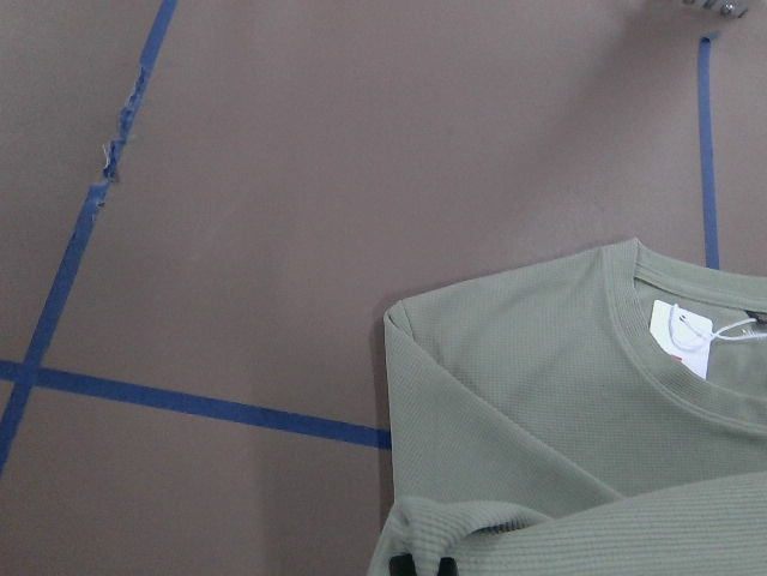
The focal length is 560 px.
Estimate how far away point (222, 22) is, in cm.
38.3
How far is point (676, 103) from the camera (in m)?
0.420
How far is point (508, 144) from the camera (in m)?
0.386
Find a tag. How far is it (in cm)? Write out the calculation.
Position in the image: (693, 359)
Edges: (650, 327), (708, 349)
Apparent span = sqrt((708 - 650)**2 + (349 - 327)**2) = 62 px
Real span ~ 4.0 cm
Depth = focal length * real span / apparent span = 560 * 4.0 / 62 = 36.1 cm
